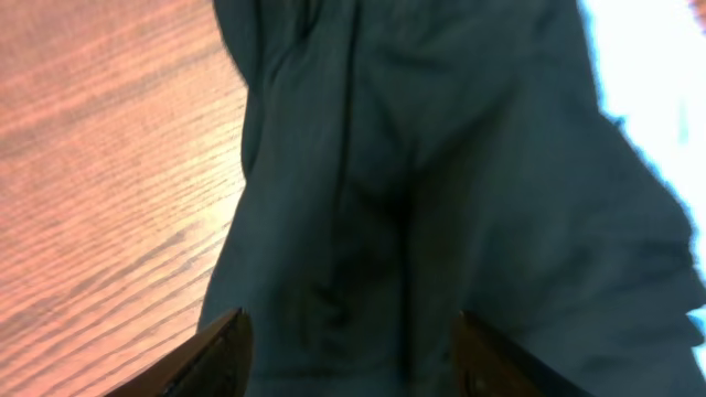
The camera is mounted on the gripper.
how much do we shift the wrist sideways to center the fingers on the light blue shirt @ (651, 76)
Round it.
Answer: 15 cm right
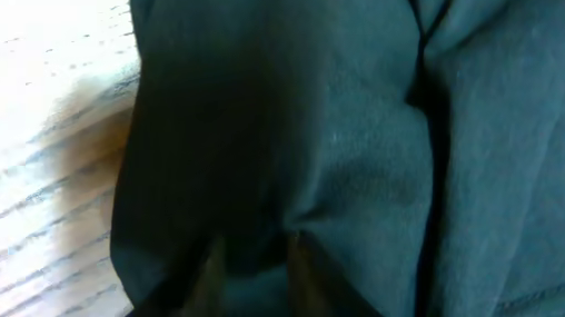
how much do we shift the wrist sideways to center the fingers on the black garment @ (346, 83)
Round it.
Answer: 3 cm right
